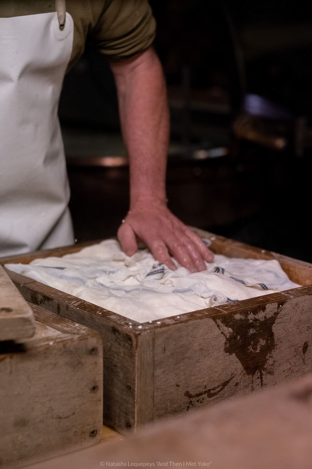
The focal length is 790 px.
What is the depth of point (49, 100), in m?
1.79
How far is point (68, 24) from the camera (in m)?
1.77
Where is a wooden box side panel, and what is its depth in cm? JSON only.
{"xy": [116, 353], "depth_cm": 122.6}
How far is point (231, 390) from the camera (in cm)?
130.1
